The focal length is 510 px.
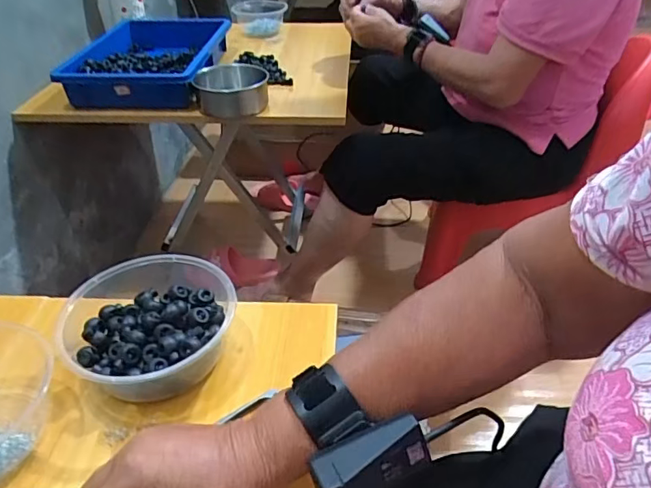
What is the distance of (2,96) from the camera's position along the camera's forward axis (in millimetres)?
856

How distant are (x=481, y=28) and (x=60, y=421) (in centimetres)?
91.1

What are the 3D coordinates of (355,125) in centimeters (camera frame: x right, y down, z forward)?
(8.2, -32.7, 142.2)

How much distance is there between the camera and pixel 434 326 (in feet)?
1.09

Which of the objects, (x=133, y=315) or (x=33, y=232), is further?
(x=33, y=232)

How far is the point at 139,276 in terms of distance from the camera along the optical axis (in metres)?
1.23

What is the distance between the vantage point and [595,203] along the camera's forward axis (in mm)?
272

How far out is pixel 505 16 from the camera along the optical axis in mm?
834

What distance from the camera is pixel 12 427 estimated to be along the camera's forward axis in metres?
0.41

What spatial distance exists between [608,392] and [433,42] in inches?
33.11

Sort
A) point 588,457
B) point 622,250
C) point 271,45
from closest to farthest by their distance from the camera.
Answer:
point 588,457
point 622,250
point 271,45

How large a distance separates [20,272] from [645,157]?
0.96 metres

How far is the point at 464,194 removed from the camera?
1.02 m

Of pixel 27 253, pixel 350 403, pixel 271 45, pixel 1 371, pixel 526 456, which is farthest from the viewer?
pixel 271 45

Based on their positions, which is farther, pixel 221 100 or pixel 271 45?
pixel 271 45

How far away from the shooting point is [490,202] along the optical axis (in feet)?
3.42

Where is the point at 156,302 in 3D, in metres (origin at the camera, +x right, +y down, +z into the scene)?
(-0.155, 0.054, 0.472)

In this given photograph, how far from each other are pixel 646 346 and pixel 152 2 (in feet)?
5.02

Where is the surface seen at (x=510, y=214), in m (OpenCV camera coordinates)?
(0.380, -0.061, 1.058)

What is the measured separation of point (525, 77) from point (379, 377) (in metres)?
0.72

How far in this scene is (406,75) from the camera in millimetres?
1203

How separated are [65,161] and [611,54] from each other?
1047 mm

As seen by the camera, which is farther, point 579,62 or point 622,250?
point 579,62
